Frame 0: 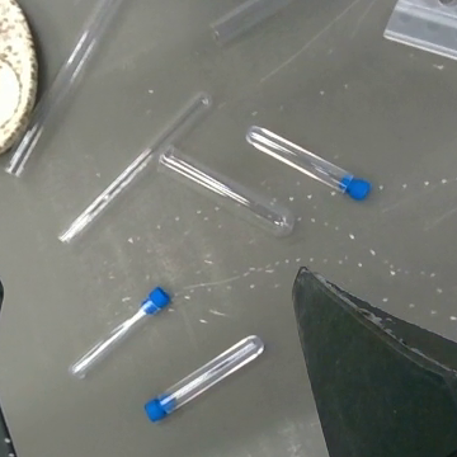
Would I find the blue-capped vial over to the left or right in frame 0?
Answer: Left.
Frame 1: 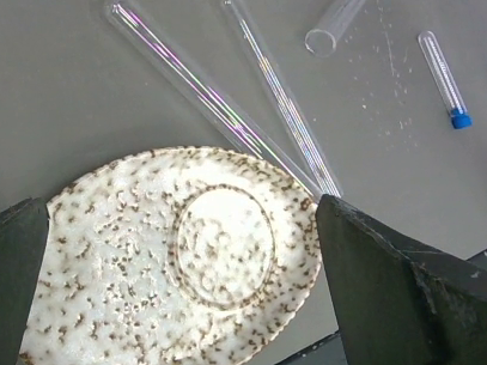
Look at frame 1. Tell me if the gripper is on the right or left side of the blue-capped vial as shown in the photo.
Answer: Left.
